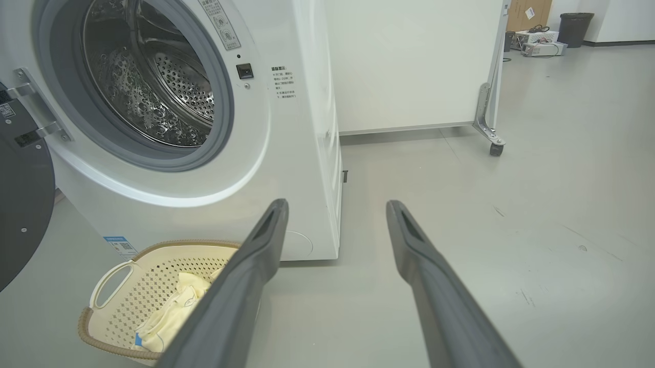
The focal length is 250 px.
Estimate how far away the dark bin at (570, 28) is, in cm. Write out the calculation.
Physical size ≈ 23.9 cm
Opposite edges: (559, 27), (586, 31)
Size in pixels = √((586 − 559)² + (31 − 27)²) = 27 px
Distance from the camera = focal length × physical size / size in pixels = 250 × 23.9 / 27 = 221.3 cm
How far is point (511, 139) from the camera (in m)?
0.978
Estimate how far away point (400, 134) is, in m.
1.126
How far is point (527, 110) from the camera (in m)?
1.183
